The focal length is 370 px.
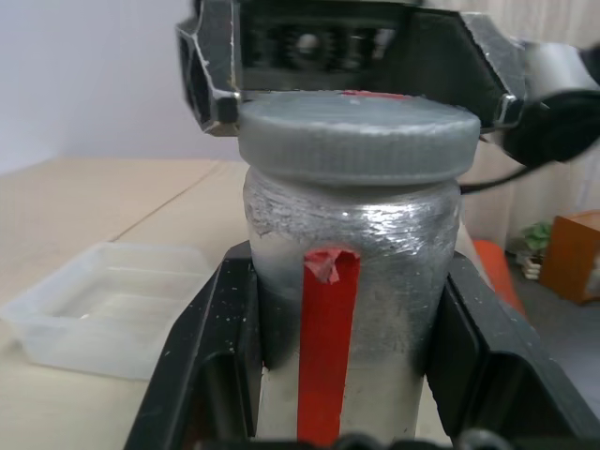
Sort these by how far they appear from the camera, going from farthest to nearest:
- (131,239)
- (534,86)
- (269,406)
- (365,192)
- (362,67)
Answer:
(131,239), (534,86), (362,67), (269,406), (365,192)

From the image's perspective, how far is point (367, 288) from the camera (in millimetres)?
63

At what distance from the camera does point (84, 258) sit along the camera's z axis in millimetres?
298

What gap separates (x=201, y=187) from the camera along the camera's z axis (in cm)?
54.3

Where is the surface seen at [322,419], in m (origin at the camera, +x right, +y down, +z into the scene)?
(0.004, 0.040, 0.074)

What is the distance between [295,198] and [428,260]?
0.085 feet

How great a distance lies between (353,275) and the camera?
6.1 cm

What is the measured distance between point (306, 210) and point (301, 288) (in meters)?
0.015

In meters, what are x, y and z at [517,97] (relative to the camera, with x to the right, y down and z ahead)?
(0.039, -0.023, 0.067)

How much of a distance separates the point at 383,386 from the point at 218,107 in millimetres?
62

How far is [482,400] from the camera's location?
0.062 metres

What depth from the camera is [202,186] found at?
0.552m

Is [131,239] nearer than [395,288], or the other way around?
[395,288]

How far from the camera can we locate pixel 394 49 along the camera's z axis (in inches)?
4.32

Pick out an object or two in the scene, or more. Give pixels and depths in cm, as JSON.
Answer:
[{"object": "box", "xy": [113, 304], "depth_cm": 27.8}, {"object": "jar", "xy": [349, 282], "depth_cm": 6.1}]

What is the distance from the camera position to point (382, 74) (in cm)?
11.4

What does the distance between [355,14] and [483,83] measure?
48 millimetres
